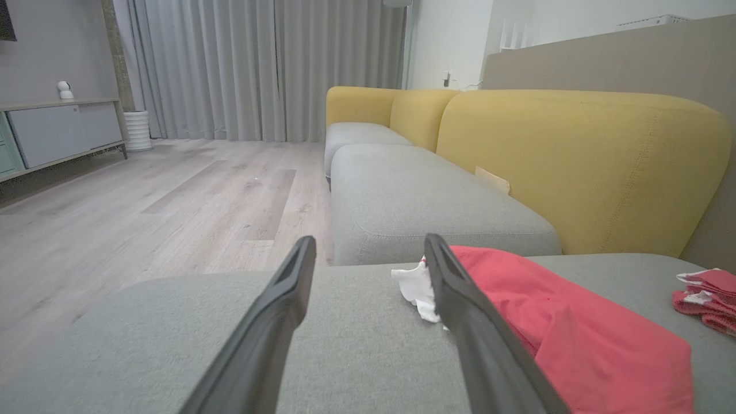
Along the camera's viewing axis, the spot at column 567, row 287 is 35 cm out.
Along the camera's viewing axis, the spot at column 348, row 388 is 25 cm out.
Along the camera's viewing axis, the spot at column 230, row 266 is 104 cm out.
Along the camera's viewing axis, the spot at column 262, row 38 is 307 cm out.
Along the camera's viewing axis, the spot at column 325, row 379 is 26 cm out.
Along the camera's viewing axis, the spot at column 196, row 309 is 34 cm out.
